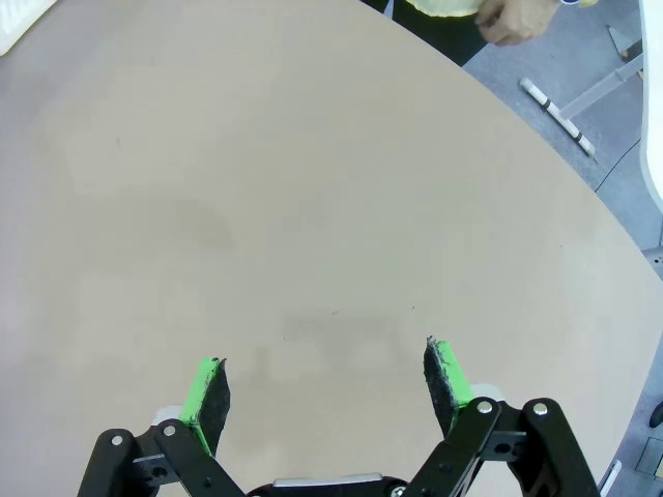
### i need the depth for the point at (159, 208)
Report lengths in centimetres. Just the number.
25.3

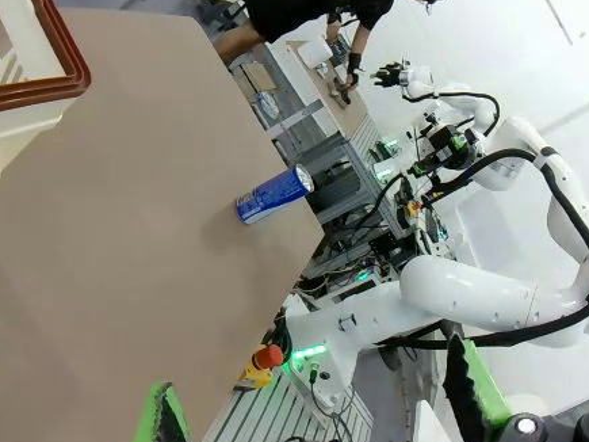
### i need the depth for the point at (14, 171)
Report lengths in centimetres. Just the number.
45.7

